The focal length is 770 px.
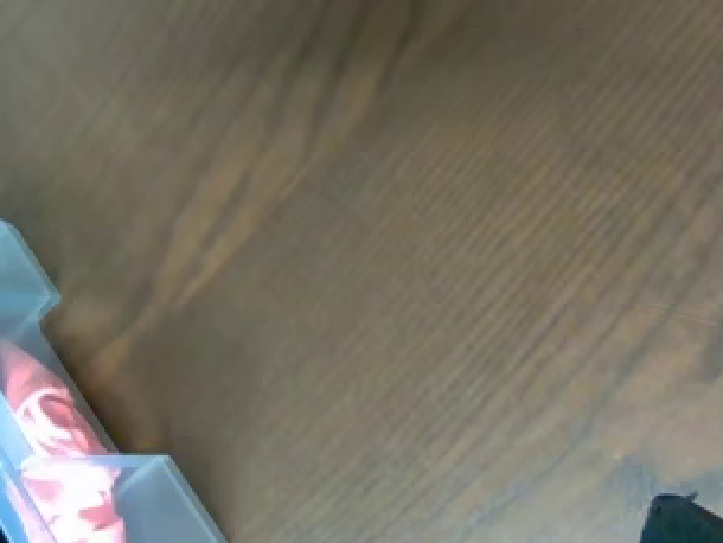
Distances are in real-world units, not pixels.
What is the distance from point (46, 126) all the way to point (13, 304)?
0.10 metres

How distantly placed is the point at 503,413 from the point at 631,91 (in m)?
0.14

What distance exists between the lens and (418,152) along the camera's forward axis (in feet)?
1.15

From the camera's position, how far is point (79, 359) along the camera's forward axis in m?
0.39

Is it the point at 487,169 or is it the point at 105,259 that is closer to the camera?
the point at 487,169

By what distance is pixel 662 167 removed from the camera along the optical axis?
0.32 meters

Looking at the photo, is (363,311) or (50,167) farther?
(50,167)

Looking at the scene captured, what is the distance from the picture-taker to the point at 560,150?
0.33 metres

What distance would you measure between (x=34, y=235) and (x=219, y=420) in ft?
0.49

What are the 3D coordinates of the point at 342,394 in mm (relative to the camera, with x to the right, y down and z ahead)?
(-9, 55, 348)

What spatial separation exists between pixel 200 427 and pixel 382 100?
0.18 meters

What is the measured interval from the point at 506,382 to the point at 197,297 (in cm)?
15.0

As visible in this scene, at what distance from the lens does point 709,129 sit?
319 millimetres

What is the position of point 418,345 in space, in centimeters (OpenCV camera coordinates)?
(2.4, 3.2, 34.2)

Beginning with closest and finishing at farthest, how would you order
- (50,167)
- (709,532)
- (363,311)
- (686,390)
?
(709,532)
(686,390)
(363,311)
(50,167)

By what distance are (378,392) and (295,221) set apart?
0.09 m

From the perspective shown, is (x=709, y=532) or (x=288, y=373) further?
(x=288, y=373)

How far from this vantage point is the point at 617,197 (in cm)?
32.6

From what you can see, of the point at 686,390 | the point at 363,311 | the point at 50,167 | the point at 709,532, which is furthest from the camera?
the point at 50,167

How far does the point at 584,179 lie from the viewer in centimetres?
33.0

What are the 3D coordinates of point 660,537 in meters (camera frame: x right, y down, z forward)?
(0.035, 0.031, 0.096)

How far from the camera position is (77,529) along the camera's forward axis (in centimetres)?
32.9

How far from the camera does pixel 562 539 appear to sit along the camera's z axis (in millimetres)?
318
